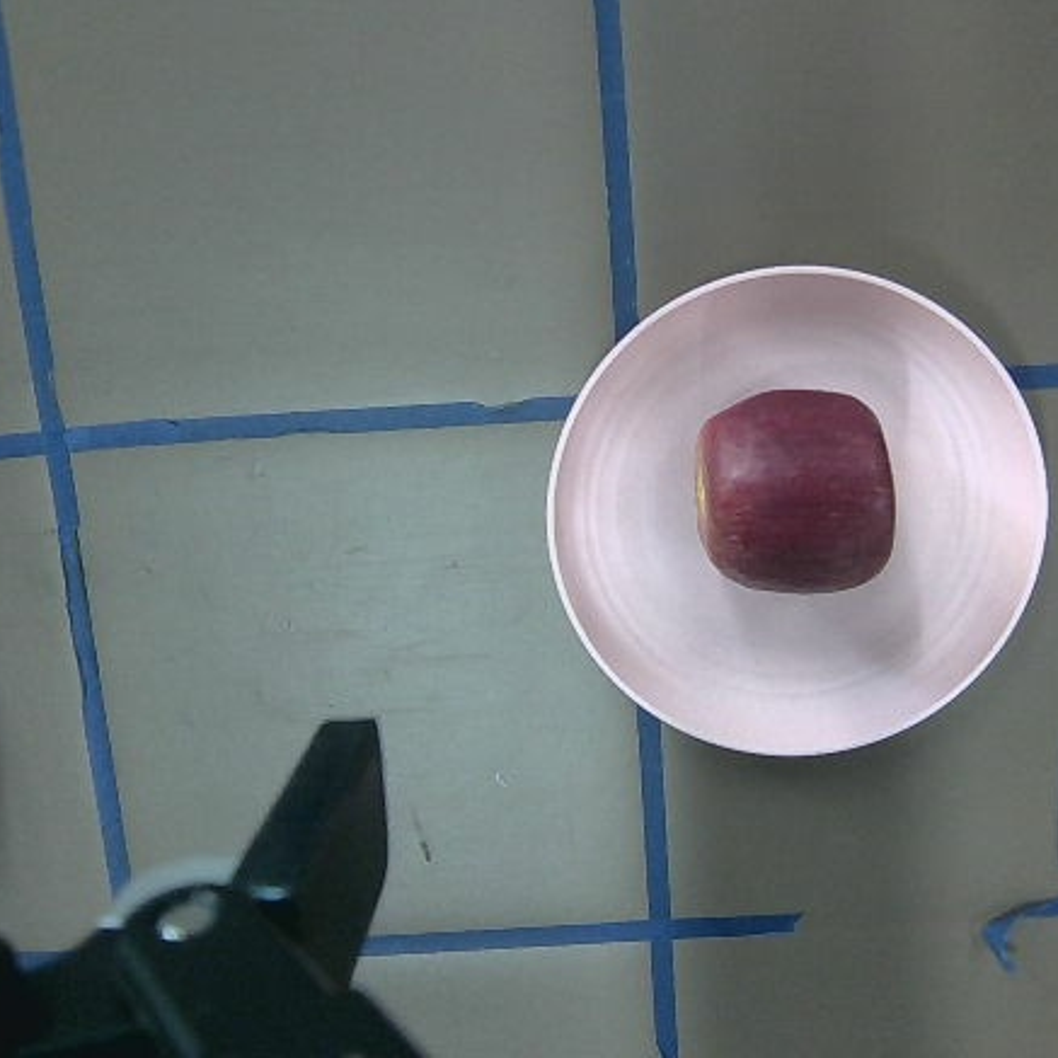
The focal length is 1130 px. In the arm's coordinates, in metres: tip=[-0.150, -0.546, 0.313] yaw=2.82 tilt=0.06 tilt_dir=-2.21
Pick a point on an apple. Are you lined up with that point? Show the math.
Apple: at (795, 483)
Spot straight below the gripper: (672, 453)
Offset right in the picture ≈ 0.040 m
Offset up in the picture ≈ 0.000 m
Picture right, in the arm's axes = (cos(yaw), sin(yaw)) = (cos(2.82), sin(2.82)) = (-0.949, 0.316)
Picture up, in the arm's axes = (-sin(yaw), cos(yaw)) = (-0.316, -0.949)
Move = offset right * picture right + offset up * picture up = 0.040 * (-0.949, 0.316) + 0.000 * (-0.316, -0.949) = (-0.038, 0.013) m
New position = tip + move = (-0.150, -0.546) + (-0.038, 0.013) = (-0.188, -0.533) m
Distance to move = sqrt((-0.038)^2 + 0.013^2) = 0.040 m
Lined up (within 0.02 m)? 0.040 >= 0.02, so no
